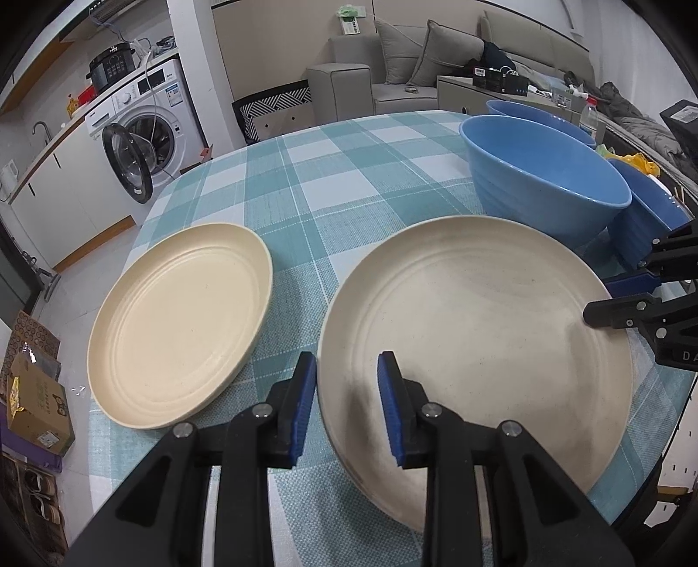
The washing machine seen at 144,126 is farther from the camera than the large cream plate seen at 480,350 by seventy-one centimetres.
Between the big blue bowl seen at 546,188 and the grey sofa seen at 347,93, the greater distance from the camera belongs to the grey sofa.
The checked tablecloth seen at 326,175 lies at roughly thirty-two centimetres from the camera.
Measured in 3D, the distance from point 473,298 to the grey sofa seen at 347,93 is one hundred fourteen centimetres.
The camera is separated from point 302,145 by forty-one centimetres.
